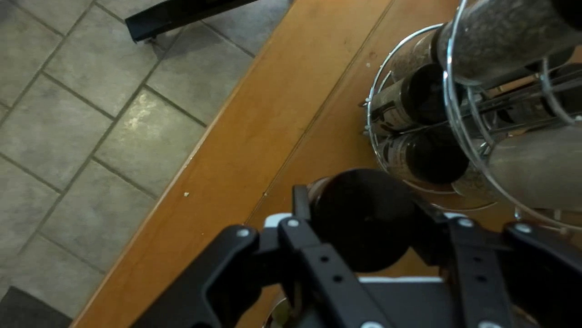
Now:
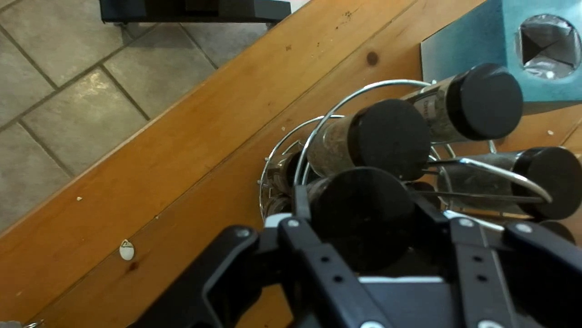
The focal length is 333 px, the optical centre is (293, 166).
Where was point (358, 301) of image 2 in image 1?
on the gripper
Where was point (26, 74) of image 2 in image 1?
[85, 114]
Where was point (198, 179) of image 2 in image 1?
[295, 144]
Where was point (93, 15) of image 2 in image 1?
[124, 40]
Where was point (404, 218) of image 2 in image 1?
on the gripper
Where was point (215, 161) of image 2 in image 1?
[306, 121]
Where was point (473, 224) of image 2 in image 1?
on the gripper
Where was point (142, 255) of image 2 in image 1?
hidden
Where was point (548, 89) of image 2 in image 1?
out of view
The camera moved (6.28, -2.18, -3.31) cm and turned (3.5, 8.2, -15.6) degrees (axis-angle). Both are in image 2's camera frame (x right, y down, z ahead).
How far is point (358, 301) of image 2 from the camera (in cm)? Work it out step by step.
In image 1: it moves with the camera, so can't triangulate
Estimated depth ~ 7.7 cm
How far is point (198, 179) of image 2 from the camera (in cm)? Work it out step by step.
In image 1: (295, 144)
Lens distortion: small
Without the rotation = (295, 144) rotated by (-3.5, -8.2, 15.6) degrees = (251, 159)
Parallax in x = 251 - 198 = 53 px
Pixels from centre = 251 - 293 = -42 px
Depth = (focal length * move right - pixels from centre * move ahead) / parallax = (333 * 6.28 - (-42) * (-3.31)) / 53 = (2091.24 - 139.02) / 53 = 1952.22 / 53 = 36.8 cm
